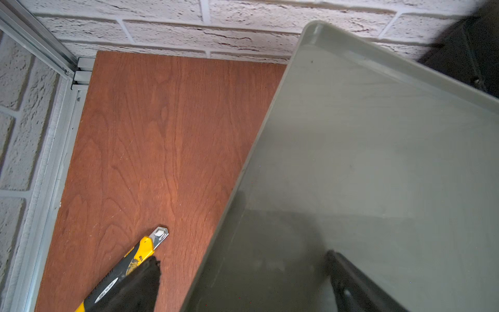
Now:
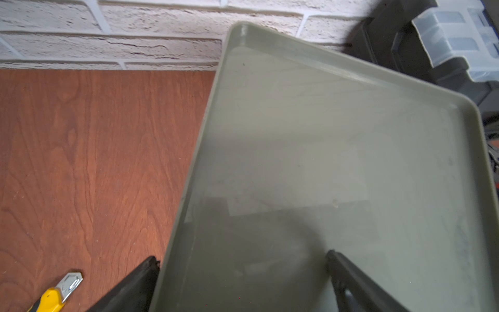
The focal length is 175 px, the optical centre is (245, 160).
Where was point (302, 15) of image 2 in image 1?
[394, 13]
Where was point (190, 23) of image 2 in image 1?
[281, 17]
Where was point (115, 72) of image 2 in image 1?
[200, 60]
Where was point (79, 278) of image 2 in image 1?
[166, 233]
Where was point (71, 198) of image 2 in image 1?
[161, 165]
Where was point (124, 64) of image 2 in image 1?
[209, 53]
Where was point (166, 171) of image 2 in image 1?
[239, 154]
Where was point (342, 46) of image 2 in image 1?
[429, 46]
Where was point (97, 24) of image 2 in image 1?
[200, 16]
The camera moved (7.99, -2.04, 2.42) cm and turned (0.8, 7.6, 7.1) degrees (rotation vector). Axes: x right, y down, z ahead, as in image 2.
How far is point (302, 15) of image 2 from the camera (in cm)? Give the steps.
In image 1: (394, 13)
Lens distortion: small, but non-square pixels can throw off triangulation
Depth by eye ≈ 29.2 cm
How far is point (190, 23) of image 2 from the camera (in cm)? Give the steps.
In image 1: (281, 17)
Lens distortion: small, but non-square pixels can throw off triangulation
Depth by eye ≈ 27.8 cm
